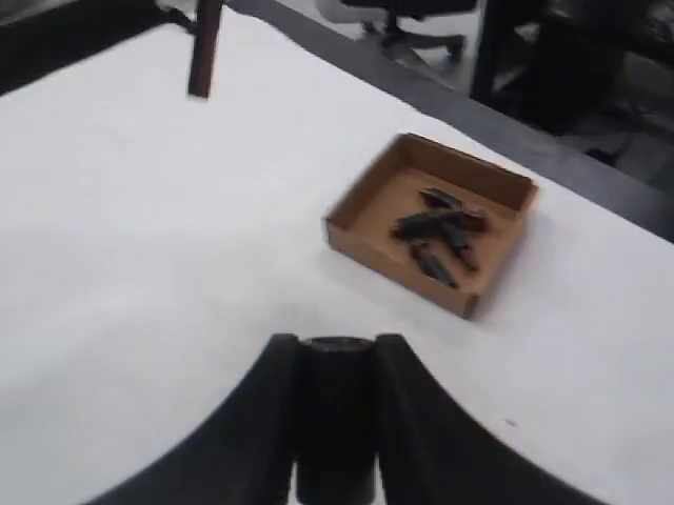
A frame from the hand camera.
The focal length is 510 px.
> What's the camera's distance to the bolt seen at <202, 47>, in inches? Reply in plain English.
The distance from the camera to the bolt seen at <202, 47> is 10.0 in.
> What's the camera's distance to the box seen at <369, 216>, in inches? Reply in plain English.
The distance from the camera to the box seen at <369, 216> is 21.0 in.
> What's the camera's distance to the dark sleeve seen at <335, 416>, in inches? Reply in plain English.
The distance from the camera to the dark sleeve seen at <335, 416> is 4.0 in.
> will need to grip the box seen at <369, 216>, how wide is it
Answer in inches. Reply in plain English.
The box seen at <369, 216> has a width of 6.4 in.
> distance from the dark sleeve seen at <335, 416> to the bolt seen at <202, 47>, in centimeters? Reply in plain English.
A string stretched from the dark sleeve seen at <335, 416> to the bolt seen at <202, 47> would measure 20.7 cm.
